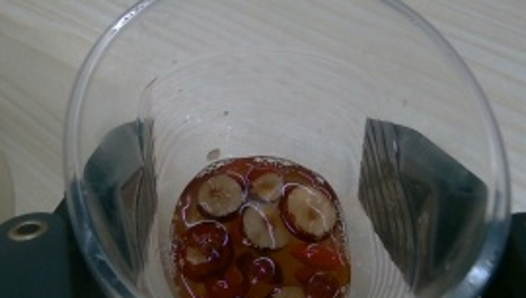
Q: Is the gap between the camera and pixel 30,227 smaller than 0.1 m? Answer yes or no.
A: Yes.
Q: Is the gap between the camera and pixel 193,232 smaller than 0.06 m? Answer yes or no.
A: No.
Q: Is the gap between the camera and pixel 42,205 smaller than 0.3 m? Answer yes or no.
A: Yes.
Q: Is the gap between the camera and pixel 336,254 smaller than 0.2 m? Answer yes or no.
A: Yes.
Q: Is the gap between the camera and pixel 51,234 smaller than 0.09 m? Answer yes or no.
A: Yes.
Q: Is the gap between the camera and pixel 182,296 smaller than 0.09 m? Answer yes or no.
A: No.
